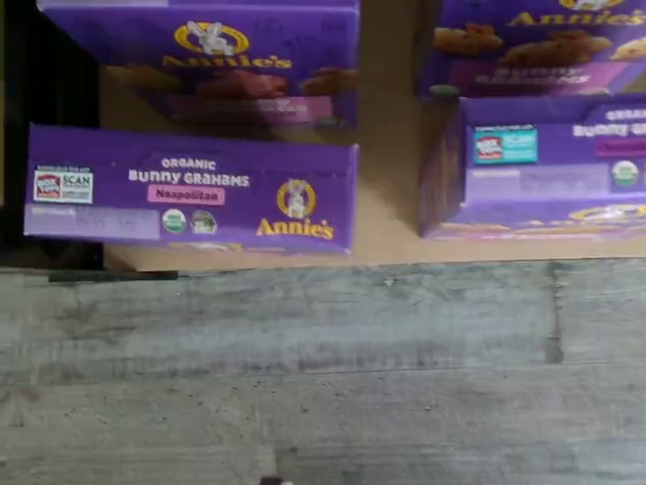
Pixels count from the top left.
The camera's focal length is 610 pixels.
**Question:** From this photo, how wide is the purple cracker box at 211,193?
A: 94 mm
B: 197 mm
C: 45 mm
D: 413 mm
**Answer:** C

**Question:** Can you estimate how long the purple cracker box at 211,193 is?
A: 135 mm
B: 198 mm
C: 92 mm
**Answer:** A

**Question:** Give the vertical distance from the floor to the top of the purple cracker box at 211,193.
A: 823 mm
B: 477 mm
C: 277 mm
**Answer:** C

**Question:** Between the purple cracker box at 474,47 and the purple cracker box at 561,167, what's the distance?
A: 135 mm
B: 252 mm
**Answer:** A

